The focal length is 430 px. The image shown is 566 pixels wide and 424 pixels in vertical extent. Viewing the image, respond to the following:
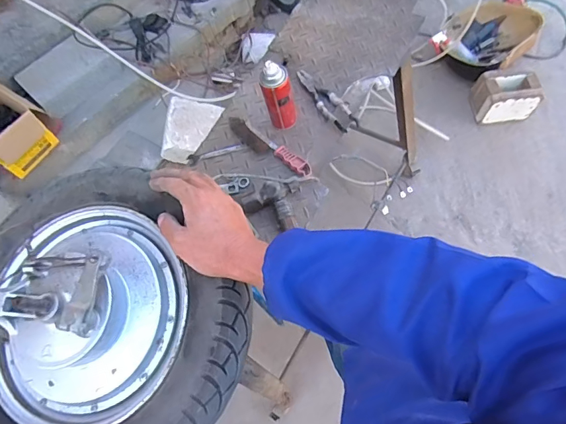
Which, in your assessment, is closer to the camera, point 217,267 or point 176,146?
point 217,267

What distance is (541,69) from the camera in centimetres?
196.9

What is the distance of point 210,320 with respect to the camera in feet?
1.56

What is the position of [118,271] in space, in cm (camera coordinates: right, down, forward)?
(-20.3, 7.4, 52.4)

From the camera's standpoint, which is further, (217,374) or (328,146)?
(328,146)

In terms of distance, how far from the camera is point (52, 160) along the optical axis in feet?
5.35

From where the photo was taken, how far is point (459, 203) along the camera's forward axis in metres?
1.70

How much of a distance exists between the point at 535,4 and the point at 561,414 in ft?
8.47

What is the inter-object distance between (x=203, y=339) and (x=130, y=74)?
1588mm

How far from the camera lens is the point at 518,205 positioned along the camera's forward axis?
171.2cm

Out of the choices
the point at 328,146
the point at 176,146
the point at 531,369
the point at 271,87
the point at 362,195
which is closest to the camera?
the point at 531,369

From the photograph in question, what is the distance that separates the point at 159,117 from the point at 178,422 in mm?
1509

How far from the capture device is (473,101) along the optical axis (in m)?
1.85

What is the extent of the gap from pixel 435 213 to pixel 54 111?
1495mm

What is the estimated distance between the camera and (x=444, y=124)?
195.4cm

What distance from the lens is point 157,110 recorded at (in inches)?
69.77

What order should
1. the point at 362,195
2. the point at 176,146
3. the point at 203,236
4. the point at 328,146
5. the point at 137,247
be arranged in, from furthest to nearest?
the point at 362,195, the point at 176,146, the point at 328,146, the point at 137,247, the point at 203,236

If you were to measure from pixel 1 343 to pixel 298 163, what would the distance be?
603mm

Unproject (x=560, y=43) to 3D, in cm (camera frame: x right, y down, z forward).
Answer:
(131.5, -79.8, 201.6)

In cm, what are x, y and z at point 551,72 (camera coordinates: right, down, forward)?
(123.8, -64.3, 196.4)

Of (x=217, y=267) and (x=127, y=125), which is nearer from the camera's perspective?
(x=217, y=267)

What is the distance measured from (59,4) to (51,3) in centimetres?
3.8

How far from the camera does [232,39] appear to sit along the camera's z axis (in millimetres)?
2033
